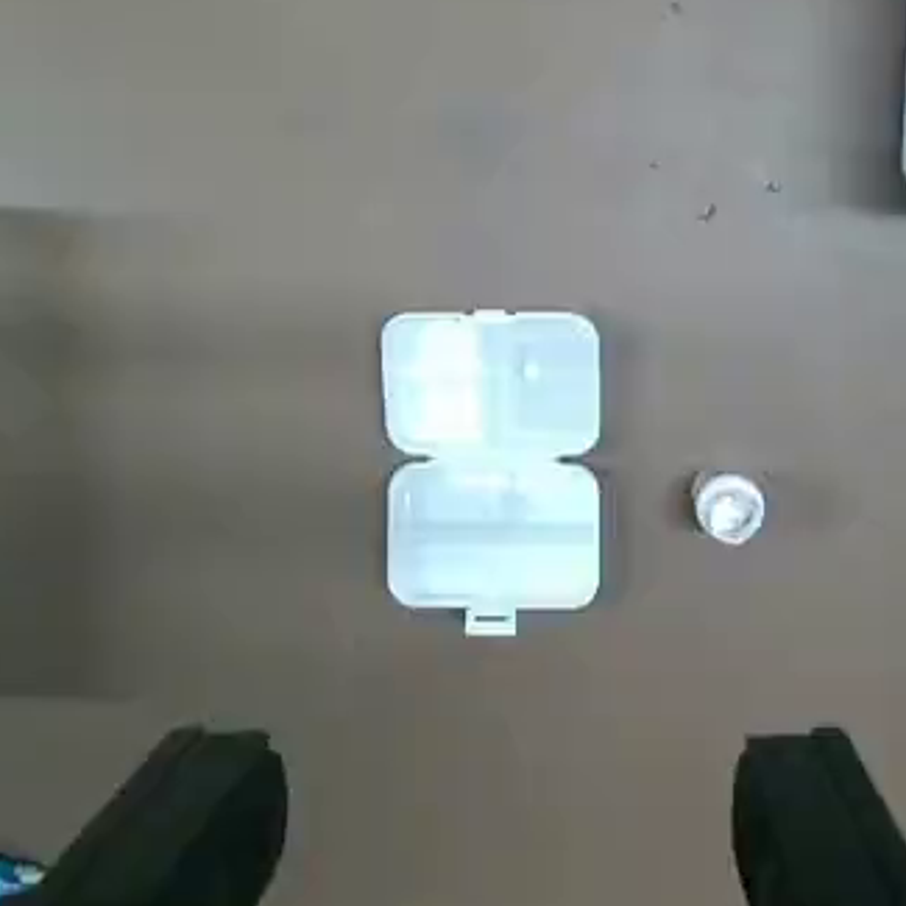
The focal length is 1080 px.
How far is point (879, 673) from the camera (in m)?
0.59
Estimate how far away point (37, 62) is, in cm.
54.7
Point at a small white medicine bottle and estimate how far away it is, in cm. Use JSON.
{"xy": [731, 514], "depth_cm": 53.0}
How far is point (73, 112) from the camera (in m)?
0.55
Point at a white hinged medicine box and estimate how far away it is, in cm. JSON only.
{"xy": [492, 466], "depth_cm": 56.2}
